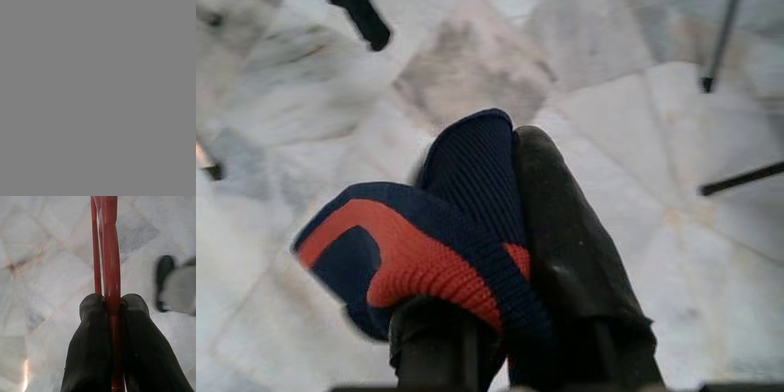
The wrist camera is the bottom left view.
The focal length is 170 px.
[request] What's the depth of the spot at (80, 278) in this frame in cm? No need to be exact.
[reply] Roughly 65 centimeters from the viewpoint.
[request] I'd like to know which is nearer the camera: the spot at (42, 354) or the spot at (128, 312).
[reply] Closer: the spot at (128, 312)
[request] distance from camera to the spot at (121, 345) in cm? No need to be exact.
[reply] 7 centimeters.
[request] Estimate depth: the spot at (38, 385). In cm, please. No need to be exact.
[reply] The depth is 82 centimeters.
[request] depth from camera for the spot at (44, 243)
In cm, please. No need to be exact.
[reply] Around 65 centimeters.
